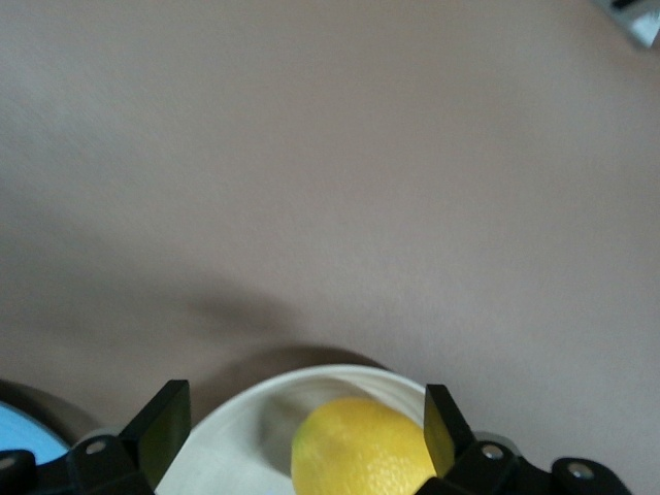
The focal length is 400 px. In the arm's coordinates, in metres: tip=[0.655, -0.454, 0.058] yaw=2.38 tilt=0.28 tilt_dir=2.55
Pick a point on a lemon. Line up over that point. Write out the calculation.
Lemon: at (356, 446)
Where the gripper would land: (291, 371)
Gap right in the picture ≈ 0.023 m
Gap up in the picture ≈ -0.025 m
Picture right, in the arm's axes = (cos(yaw), sin(yaw)) = (cos(2.38), sin(2.38)) = (-0.724, 0.690)
Picture up, in the arm's axes = (-sin(yaw), cos(yaw)) = (-0.690, -0.724)
Move = gap right * picture right + gap up * picture up = 0.023 * (-0.724, 0.690) + (-0.025) * (-0.690, -0.724) = (0.001, 0.034) m
Goal = tip + move = (0.655, -0.454) + (0.001, 0.034) = (0.656, -0.420) m
Length of the move = sqrt(0.001^2 + 0.034^2) = 0.034 m
Already lined up (within 0.02 m)? 0.034 >= 0.02, so no
